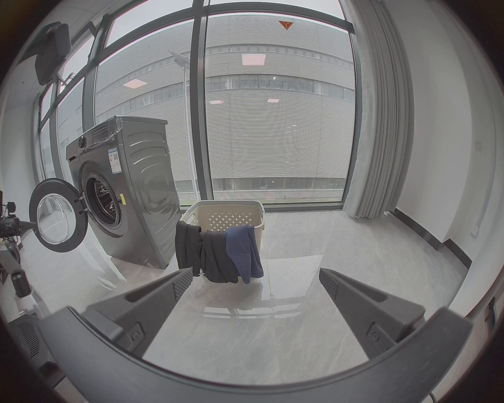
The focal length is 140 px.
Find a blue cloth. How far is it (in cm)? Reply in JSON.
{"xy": [242, 251], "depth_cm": 50.5}
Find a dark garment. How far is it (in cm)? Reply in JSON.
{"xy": [188, 239], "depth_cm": 52.2}
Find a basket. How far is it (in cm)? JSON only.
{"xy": [210, 214], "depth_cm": 78.2}
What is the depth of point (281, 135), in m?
1.124
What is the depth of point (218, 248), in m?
0.528
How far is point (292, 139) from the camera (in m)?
1.141
